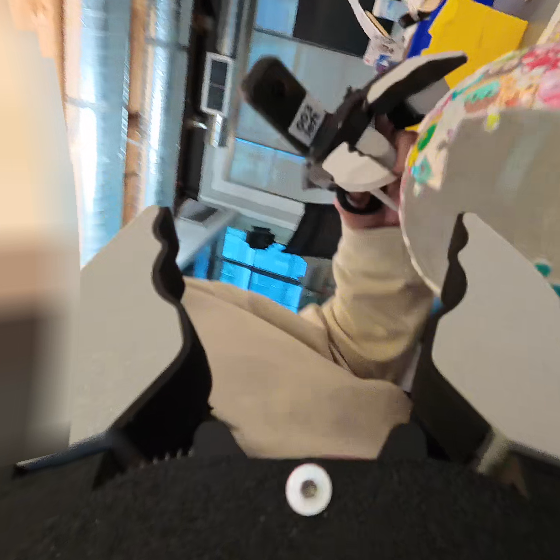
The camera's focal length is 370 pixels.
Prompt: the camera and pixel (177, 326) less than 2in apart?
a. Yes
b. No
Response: b

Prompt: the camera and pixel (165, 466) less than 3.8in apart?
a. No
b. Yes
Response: b

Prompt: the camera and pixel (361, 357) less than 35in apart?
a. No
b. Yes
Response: b

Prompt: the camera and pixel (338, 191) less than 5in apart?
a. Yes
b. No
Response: b

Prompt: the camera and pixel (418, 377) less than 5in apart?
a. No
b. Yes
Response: b

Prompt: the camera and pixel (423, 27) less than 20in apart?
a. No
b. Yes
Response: a

